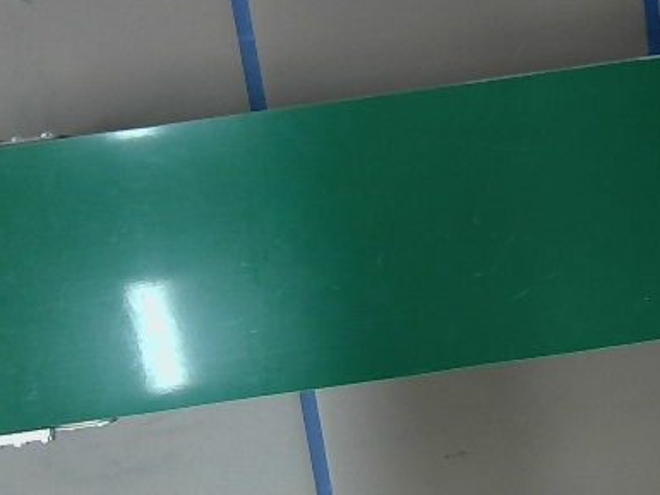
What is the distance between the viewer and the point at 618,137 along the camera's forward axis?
415mm

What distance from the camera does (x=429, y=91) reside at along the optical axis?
0.415 m

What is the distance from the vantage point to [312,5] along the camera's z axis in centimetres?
48.0

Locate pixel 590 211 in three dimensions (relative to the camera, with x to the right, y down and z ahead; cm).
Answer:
(13.9, -1.9, 41.8)

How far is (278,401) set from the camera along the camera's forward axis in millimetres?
498

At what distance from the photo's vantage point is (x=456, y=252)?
1.381 ft

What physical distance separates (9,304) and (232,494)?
0.183 metres

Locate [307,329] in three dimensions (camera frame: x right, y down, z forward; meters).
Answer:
(-0.012, 0.044, 0.425)

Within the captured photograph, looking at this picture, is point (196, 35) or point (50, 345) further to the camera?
point (196, 35)

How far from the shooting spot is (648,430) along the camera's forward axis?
0.492 m

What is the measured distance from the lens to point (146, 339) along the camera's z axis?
42.8 centimetres

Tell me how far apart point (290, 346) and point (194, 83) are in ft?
0.567

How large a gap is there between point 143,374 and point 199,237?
80mm

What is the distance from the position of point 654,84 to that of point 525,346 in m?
0.154

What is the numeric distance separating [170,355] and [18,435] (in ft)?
0.307

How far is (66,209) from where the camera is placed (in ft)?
1.390

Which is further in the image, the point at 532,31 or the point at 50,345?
the point at 532,31

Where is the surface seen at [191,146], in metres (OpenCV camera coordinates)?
(-0.072, -0.052, 0.420)

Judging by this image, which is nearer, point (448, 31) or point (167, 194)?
point (167, 194)

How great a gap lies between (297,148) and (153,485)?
0.791ft

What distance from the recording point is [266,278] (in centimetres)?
42.4
